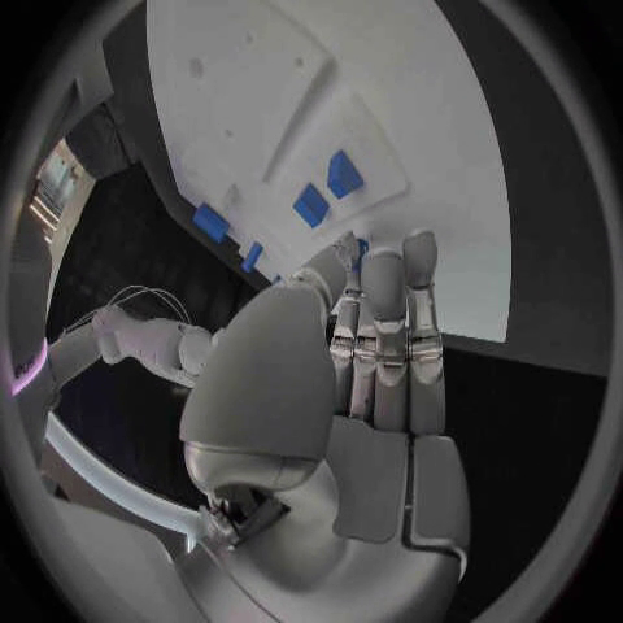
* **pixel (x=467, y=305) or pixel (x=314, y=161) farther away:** pixel (x=467, y=305)
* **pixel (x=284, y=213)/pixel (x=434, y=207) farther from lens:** pixel (x=284, y=213)
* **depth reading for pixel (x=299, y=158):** 10.0 cm
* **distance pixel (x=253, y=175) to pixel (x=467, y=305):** 20.7 cm
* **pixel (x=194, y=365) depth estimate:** 28.4 cm
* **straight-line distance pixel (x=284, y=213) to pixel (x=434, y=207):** 12.8 cm
